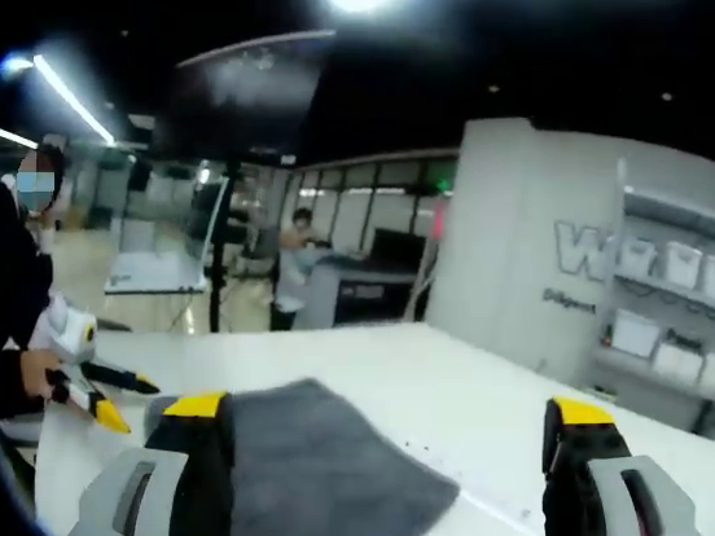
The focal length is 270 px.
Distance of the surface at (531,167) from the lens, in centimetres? approximately 212.1 centimetres
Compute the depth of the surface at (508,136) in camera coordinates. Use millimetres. approximately 2260 millimetres
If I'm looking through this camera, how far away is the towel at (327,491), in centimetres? approximately 24.9 centimetres
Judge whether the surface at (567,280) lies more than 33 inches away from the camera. yep
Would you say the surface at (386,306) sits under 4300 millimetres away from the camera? yep
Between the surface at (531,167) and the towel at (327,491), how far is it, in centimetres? approximately 281.2 centimetres
